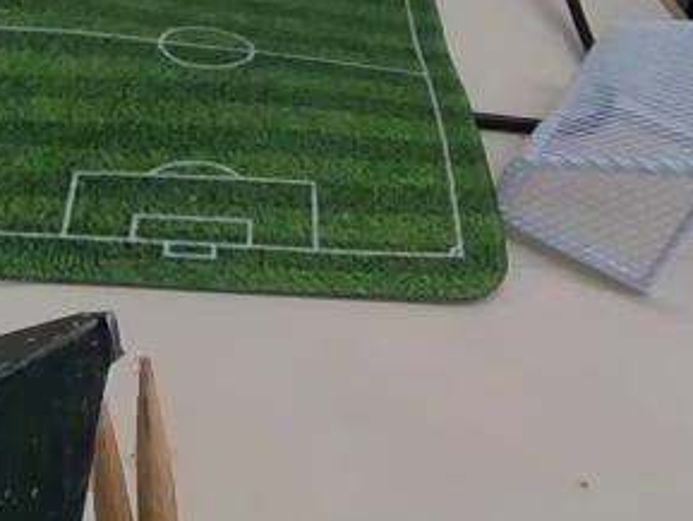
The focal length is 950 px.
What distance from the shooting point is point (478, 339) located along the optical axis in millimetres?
304

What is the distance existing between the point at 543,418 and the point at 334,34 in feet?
0.674

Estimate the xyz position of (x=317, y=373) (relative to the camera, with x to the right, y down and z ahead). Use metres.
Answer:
(-0.008, 0.033, 0.281)

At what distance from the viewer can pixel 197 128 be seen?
0.344m

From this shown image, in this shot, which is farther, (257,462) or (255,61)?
(255,61)

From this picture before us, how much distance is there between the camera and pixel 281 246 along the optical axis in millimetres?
312

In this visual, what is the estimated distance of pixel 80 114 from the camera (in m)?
0.340

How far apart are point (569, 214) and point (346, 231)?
0.264ft

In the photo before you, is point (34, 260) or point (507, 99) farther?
point (507, 99)

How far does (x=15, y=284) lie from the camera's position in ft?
0.932

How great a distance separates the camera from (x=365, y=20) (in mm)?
431

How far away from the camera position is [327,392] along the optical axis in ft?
0.906

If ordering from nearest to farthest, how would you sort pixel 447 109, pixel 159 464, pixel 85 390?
pixel 85 390 → pixel 159 464 → pixel 447 109

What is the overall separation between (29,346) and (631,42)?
0.349 m

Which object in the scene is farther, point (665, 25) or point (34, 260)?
point (665, 25)

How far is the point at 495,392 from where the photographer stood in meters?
0.288

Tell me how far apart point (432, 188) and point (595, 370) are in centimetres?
8.9

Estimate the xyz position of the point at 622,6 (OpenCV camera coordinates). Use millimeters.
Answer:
(147, -136, 502)

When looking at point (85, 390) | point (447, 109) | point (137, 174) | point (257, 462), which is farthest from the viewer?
point (447, 109)

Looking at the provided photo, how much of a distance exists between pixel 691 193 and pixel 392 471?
5.57 inches

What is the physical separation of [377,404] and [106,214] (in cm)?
10.8

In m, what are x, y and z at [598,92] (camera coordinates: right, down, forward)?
(0.098, -0.066, 0.367)

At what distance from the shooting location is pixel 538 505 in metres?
0.260
